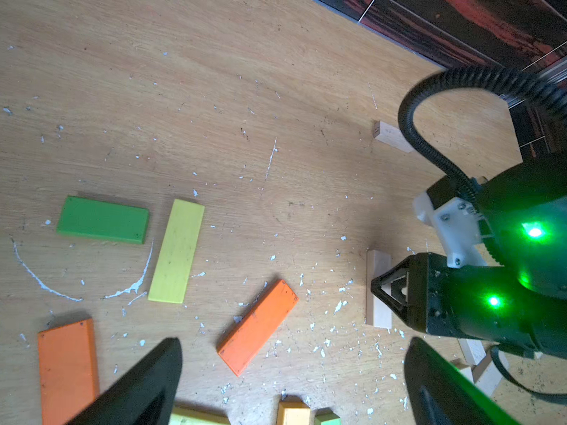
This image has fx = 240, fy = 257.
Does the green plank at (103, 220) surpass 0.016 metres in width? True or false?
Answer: true
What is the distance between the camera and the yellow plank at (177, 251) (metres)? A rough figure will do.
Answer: 0.22
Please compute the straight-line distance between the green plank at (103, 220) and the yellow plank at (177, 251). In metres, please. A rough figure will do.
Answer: 0.06
